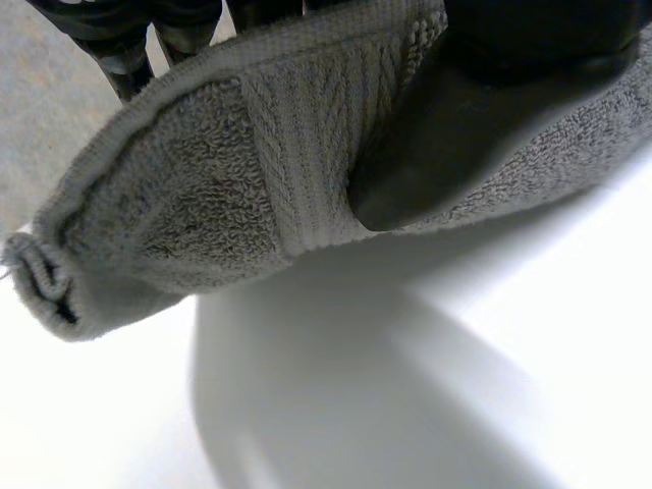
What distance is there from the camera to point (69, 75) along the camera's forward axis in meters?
0.567

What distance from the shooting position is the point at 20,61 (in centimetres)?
53.5

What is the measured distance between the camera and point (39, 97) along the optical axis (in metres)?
0.560

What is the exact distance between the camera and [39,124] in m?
0.574

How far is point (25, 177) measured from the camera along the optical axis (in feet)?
1.946

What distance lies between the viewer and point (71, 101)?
0.581m

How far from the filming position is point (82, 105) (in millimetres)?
588

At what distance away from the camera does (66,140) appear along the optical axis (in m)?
0.597
